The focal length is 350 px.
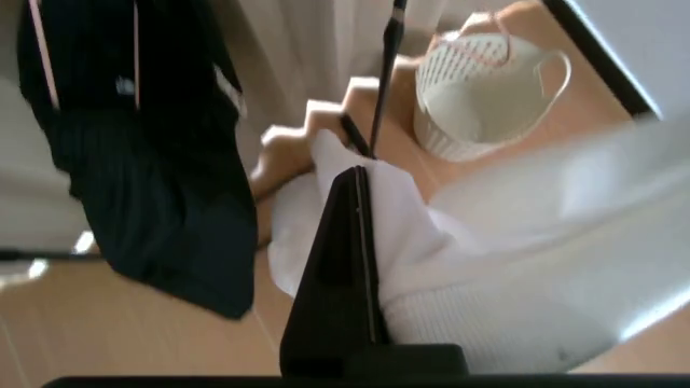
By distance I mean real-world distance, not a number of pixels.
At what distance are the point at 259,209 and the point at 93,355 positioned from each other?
2.504 feet

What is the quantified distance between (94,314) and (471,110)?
62.41 inches

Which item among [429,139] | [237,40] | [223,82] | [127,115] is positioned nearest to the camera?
[127,115]

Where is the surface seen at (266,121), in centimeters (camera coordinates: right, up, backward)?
(-26.3, 25.1, -125.4)

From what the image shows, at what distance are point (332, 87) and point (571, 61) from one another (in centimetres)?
99.7

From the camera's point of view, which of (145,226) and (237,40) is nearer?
(145,226)

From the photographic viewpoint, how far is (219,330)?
1.236 metres

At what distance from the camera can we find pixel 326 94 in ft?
4.160

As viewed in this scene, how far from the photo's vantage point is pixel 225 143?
47.7 centimetres

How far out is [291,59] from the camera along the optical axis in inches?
39.18

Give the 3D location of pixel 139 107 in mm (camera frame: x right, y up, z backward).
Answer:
(-210, 88, -367)

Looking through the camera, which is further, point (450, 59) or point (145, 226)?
point (450, 59)

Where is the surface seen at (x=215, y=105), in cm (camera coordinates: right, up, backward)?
(-16.3, 11.2, -45.6)

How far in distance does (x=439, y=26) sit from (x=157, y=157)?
4.001 ft

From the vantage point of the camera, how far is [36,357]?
1223 millimetres

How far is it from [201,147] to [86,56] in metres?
0.137

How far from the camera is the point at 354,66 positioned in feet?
4.202

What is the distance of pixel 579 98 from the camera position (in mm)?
1385

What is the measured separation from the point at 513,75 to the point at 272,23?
83.9cm

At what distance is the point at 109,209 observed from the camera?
31.5 cm

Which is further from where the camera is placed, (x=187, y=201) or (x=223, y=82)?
(x=223, y=82)

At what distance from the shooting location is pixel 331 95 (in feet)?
4.183

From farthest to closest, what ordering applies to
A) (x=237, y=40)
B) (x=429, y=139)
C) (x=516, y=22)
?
(x=516, y=22) > (x=429, y=139) > (x=237, y=40)
